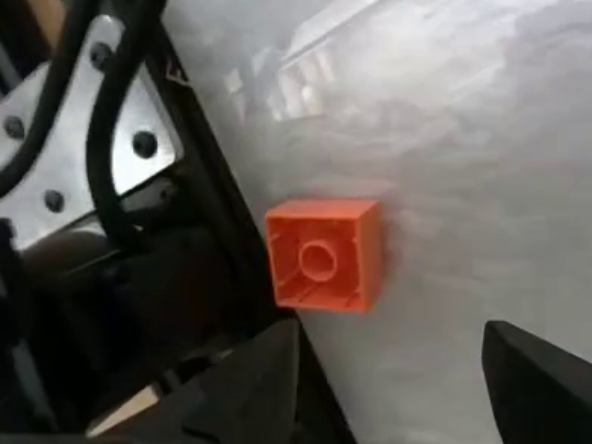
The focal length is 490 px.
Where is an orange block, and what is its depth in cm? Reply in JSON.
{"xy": [324, 253], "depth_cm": 16.4}
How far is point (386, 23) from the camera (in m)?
0.147
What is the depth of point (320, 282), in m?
0.168
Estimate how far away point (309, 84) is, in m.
0.163
